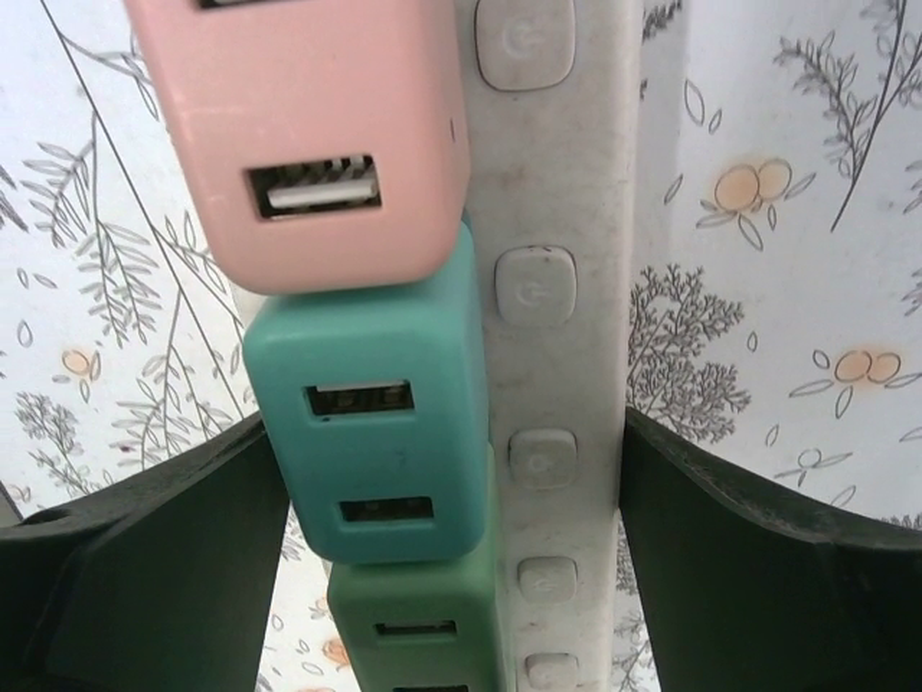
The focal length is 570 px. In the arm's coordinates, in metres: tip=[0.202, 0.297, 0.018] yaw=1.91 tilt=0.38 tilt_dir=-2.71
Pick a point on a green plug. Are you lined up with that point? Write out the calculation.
Green plug: at (418, 622)
Going straight down, the gripper lands at: (457, 416)
Gap right in the image ≈ -0.003 m
Gap up in the image ≈ -0.001 m
Image right, in the arm's axes = (cos(yaw), sin(yaw)) = (cos(1.91), sin(1.91)) = (-0.333, 0.943)
Image up, in the arm's axes = (-sin(yaw), cos(yaw)) = (-0.943, -0.333)
Move = gap right × image right + gap up × image up = -0.003 × (-0.333, 0.943) + (-0.001) × (-0.943, -0.333) = (0.002, -0.002) m
New position = tip + move = (0.202, 0.297) + (0.002, -0.002) = (0.204, 0.295) m
Distance to move = √(0.002² + (-0.002)²) = 0.003 m
Lined up (within 0.02 m)? 0.003 < 0.02, so yes
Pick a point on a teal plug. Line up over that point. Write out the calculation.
Teal plug: at (383, 417)
Going straight down, the gripper lands at: (457, 416)
Gap right in the image ≈ -0.007 m
Gap up in the image ≈ 0.042 m
Image right, in the arm's axes = (cos(yaw), sin(yaw)) = (cos(1.91), sin(1.91)) = (-0.333, 0.943)
Image up, in the arm's axes = (-sin(yaw), cos(yaw)) = (-0.943, -0.333)
Move = gap right × image right + gap up × image up = -0.007 × (-0.333, 0.943) + 0.042 × (-0.943, -0.333) = (-0.037, -0.021) m
New position = tip + move = (0.202, 0.297) + (-0.037, -0.021) = (0.165, 0.276) m
Distance to move = √((-0.037)² + (-0.021)²) = 0.043 m
Already lined up (within 0.02 m)? 0.043 ≥ 0.02, so no
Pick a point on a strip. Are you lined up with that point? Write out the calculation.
Strip: at (555, 359)
Going straight down, the gripper lands at: (457, 416)
Gap right in the image ≈ 0.021 m
Gap up in the image ≈ 0.031 m
Image right, in the arm's axes = (cos(yaw), sin(yaw)) = (cos(1.91), sin(1.91)) = (-0.333, 0.943)
Image up, in the arm's axes = (-sin(yaw), cos(yaw)) = (-0.943, -0.333)
Move = gap right × image right + gap up × image up = 0.021 × (-0.333, 0.943) + 0.031 × (-0.943, -0.333) = (-0.036, 0.009) m
New position = tip + move = (0.202, 0.297) + (-0.036, 0.009) = (0.166, 0.306) m
Distance to move = √((-0.036)² + 0.009²) = 0.037 m
Lined up (within 0.02 m)? 0.037 ≥ 0.02, so no
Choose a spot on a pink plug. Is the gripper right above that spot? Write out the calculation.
Pink plug: at (332, 130)
Going straight down, the gripper lands at: (457, 416)
Gap right in the image ≈ -0.009 m
Gap up in the image ≈ 0.079 m
Image right, in the arm's axes = (cos(yaw), sin(yaw)) = (cos(1.91), sin(1.91)) = (-0.333, 0.943)
Image up, in the arm's axes = (-sin(yaw), cos(yaw)) = (-0.943, -0.333)
Move = gap right × image right + gap up × image up = -0.009 × (-0.333, 0.943) + 0.079 × (-0.943, -0.333) = (-0.071, -0.035) m
New position = tip + move = (0.202, 0.297) + (-0.071, -0.035) = (0.131, 0.262) m
Distance to move = √((-0.071)² + (-0.035)²) = 0.079 m
Lined up (within 0.02 m)? 0.079 ≥ 0.02, so no
